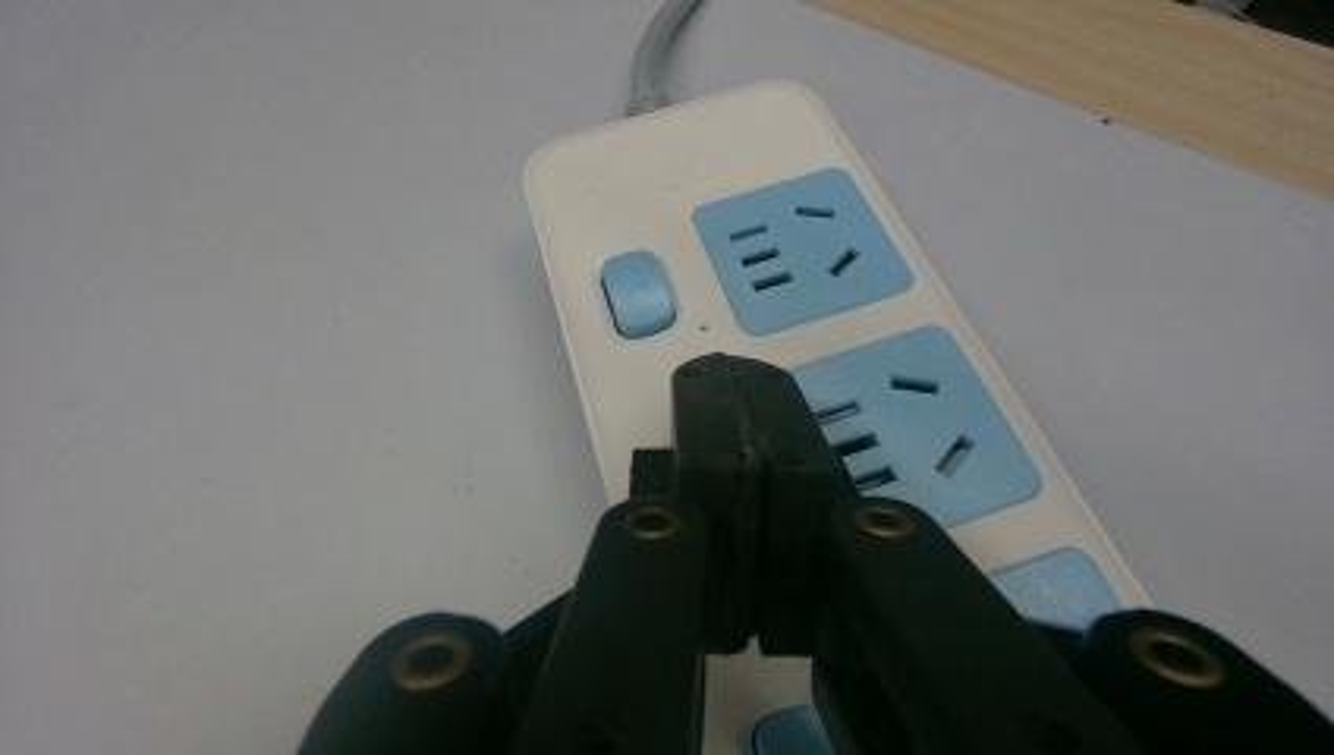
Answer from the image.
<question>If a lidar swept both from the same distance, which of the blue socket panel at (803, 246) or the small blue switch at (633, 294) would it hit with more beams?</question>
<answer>the blue socket panel</answer>
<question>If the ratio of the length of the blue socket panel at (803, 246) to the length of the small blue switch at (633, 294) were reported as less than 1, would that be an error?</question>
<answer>yes</answer>
